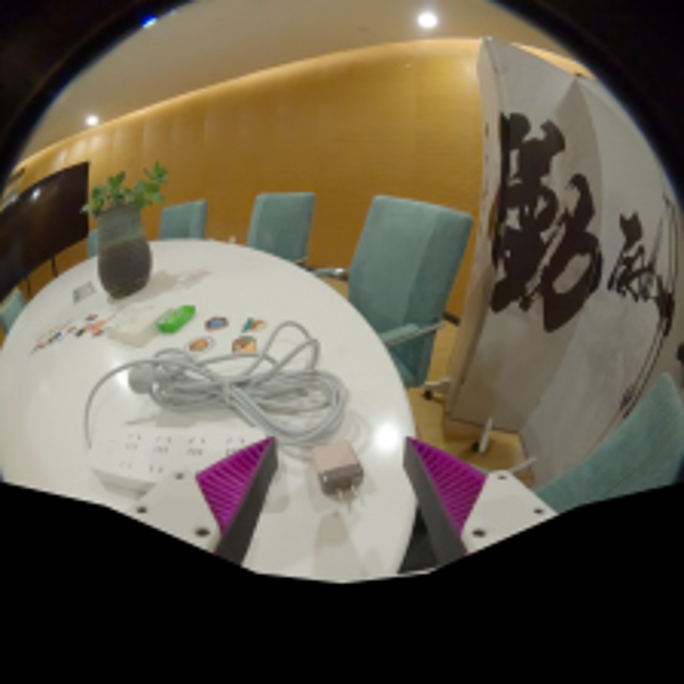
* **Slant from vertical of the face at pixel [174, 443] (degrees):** 88 deg
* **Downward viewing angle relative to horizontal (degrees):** 33 deg
